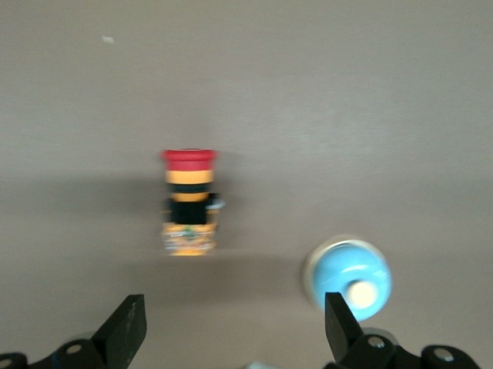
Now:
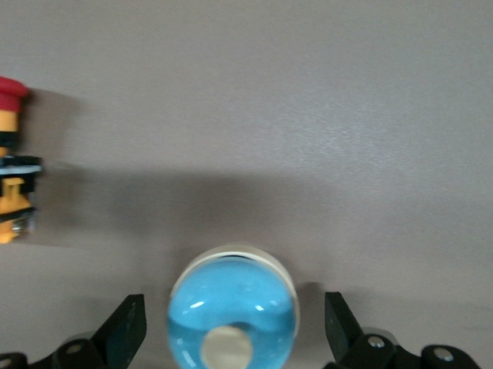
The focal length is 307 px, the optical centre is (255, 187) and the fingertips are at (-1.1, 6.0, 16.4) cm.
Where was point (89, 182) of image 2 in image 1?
[249, 207]
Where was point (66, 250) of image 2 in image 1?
[239, 250]
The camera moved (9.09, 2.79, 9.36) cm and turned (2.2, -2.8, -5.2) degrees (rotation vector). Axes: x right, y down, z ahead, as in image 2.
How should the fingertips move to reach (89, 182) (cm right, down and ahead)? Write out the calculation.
Match in image 1: (249, 207)
Lens distortion: small
Without the rotation = (249, 207) rotated by (-2.2, 2.8, 5.2) degrees = (262, 219)
Shift in x = 262 - 89 = 173 px
Pixels from centre = 262 - 255 = 7 px
Depth = (focal length * move right - pixels from centre * move ahead) / shift = (307 * 9.09 - 7 * 9.36) / 173 = (2790.63 - 65.52) / 173 = 2725.11 / 173 = 15.8 cm
Right of the camera = (x - centre x) * depth / focal length = (89 - 255) * 15.8 / 307 = -8.5 cm
Down from the camera = (y - centre y) * depth / focal length = (182 - 187) * 15.8 / 307 = -0.3 cm
From the fingertips = (right, down, depth) - fingertips = (-8.5, -0.3, 15.8) - (-1.1, 6.0, 16.4) = (-7.4, -6.3, -0.6) cm
Between the fingers? no
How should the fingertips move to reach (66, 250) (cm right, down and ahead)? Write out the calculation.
Match in image 1: (239, 250)
Lens distortion: small
Without the rotation = (239, 250) rotated by (-2.2, 2.8, 5.2) degrees = (248, 261)
Shift in x = 248 - 66 = 182 px
Pixels from centre = 248 - 255 = -7 px
Depth = (focal length * move right - pixels from centre * move ahead) / shift = (307 * 9.09 - (-7) * 9.36) / 182 = (2790.63 - (-65.52)) / 182 = 2856.15 / 182 = 15.7 cm
Right of the camera = (x - centre x) * depth / focal length = (66 - 255) * 15.7 / 307 = -9.7 cm
Down from the camera = (y - centre y) * depth / focal length = (250 - 187) * 15.7 / 307 = 3.2 cm
From the fingertips = (right, down, depth) - fingertips = (-9.7, 3.2, 15.7) - (-1.1, 6.0, 16.4) = (-8.6, -2.8, -0.7) cm
Between the fingers? no
